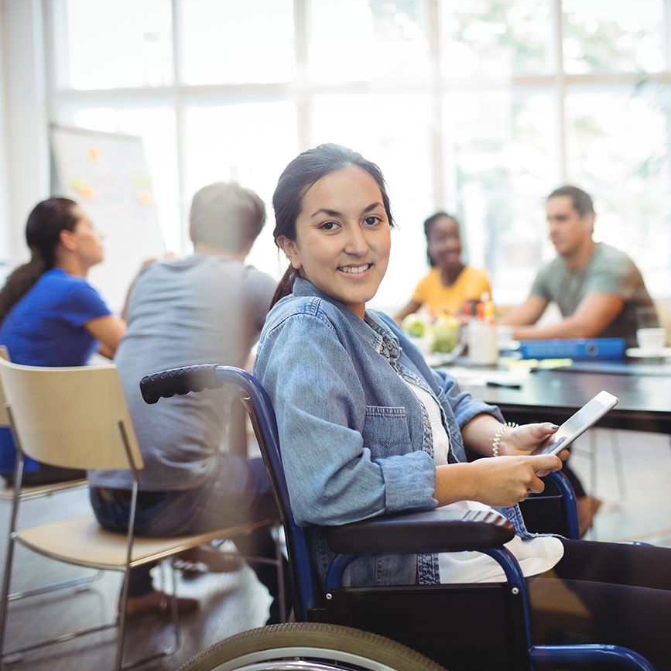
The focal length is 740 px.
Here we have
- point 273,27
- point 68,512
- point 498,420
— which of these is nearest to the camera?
point 498,420

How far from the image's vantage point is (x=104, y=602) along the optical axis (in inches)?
82.9

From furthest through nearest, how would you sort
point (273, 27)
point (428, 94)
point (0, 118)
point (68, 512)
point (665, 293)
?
1. point (428, 94)
2. point (68, 512)
3. point (665, 293)
4. point (0, 118)
5. point (273, 27)

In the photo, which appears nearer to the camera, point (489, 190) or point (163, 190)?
point (163, 190)

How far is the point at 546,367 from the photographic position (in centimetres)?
183

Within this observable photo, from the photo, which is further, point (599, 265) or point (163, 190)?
point (163, 190)

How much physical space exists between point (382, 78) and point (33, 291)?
3.95 feet

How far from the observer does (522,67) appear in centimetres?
216

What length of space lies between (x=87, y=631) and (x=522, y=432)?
54.5 inches

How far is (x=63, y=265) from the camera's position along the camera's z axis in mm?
2221

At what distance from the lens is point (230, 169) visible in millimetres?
1866

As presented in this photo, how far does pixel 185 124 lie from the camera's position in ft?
8.09

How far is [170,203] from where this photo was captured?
356 cm

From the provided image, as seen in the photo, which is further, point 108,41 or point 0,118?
point 0,118

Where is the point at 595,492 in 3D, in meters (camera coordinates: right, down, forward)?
(1.03, 0.62, 2.93)

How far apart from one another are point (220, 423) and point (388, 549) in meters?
0.96

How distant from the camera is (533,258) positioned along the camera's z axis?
5.03m

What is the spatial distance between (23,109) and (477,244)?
3371 mm

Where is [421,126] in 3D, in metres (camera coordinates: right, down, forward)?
(0.47, -1.15, 4.06)

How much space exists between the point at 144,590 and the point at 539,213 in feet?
12.7

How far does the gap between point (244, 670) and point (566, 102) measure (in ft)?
8.76

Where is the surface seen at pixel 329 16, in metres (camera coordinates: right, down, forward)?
(-0.01, -0.56, 1.29)

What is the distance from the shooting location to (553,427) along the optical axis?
102 cm
